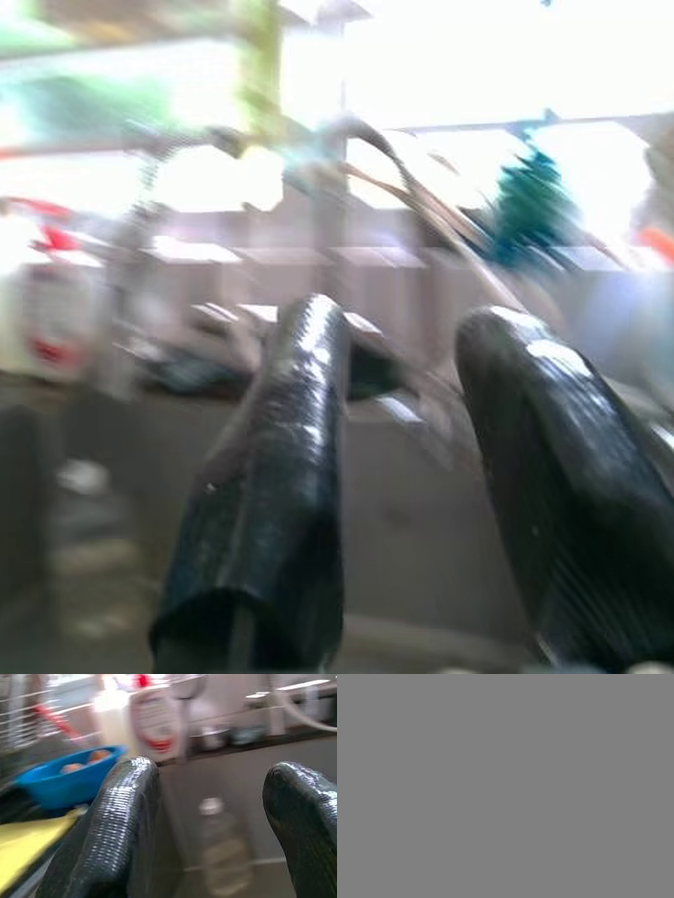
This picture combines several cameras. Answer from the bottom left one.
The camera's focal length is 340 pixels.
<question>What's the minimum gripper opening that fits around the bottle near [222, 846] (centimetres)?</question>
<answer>Approximately 7.8 cm</answer>
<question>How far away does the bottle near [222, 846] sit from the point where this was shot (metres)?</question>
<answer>Approximately 0.525 m</answer>
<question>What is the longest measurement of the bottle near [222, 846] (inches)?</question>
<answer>Approximately 6.4 in</answer>
